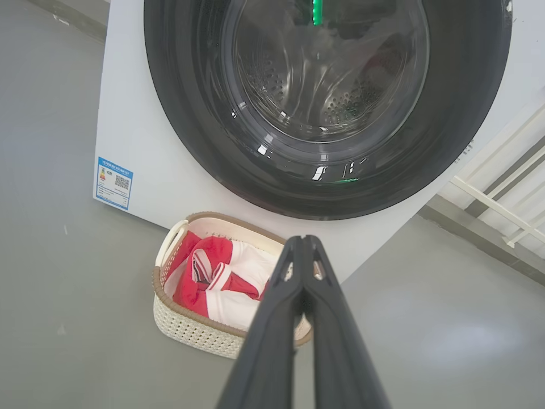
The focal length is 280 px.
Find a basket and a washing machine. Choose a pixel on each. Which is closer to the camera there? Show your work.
Basket: at (205, 334), depth ≈ 44.0 cm
Washing machine: at (298, 112), depth ≈ 48.8 cm
Compare the depths: 44.0 < 48.8
Closer: basket
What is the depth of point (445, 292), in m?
1.11
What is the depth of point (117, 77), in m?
0.43
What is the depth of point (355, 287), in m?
0.86
